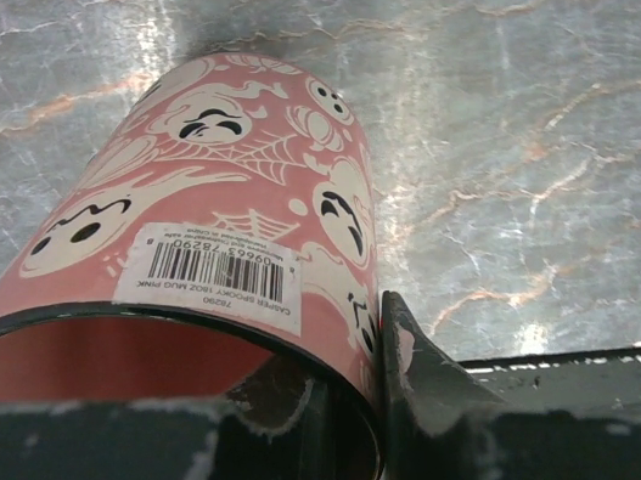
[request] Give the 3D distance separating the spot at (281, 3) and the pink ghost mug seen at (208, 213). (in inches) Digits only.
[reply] 6.0
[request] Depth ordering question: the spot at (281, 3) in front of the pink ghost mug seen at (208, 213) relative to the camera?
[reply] no
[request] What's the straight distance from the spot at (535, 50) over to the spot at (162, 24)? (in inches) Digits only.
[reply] 6.6
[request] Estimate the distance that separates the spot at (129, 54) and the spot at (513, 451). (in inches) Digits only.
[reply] 9.1
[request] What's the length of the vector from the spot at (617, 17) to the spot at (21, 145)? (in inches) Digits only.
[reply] 10.9
